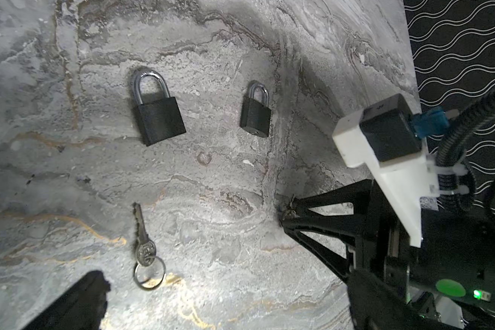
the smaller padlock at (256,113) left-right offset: Right 3.0 cm
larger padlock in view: YES
